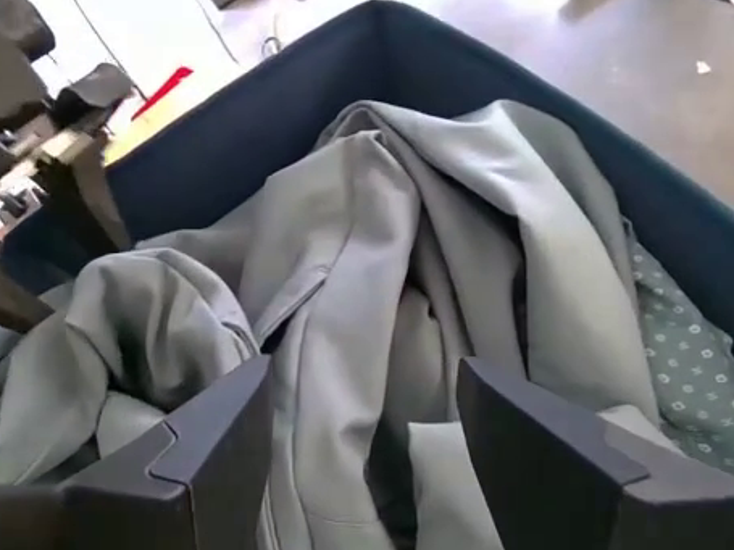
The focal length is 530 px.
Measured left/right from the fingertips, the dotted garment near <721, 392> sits 149 mm to the right.
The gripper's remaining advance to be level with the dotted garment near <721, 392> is 81 mm.
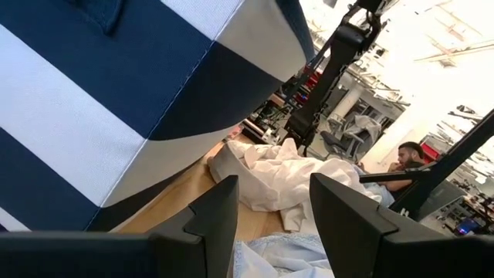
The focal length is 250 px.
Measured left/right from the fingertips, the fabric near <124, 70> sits 77 mm to the left.
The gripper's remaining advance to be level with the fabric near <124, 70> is 41 mm.
